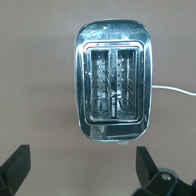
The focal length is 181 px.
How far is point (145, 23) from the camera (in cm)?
51.4
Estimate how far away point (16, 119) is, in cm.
56.6
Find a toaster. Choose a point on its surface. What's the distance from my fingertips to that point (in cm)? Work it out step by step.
Where the fingertips would meet: at (84, 150), depth ≈ 16.4 cm
Toaster: at (112, 86), depth ≈ 36.4 cm
Forward = object depth − fingertip depth = 36.4 − 16.4 = 20.0 cm
Right of the fingertips ≈ 4.2 cm
Down from the fingertips ≈ -5.6 cm
Total distance = √(forward² + right² + down²) = √(20.0² + 4.2² + (-5.6)²) = 21.2 cm
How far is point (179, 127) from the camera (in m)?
0.56
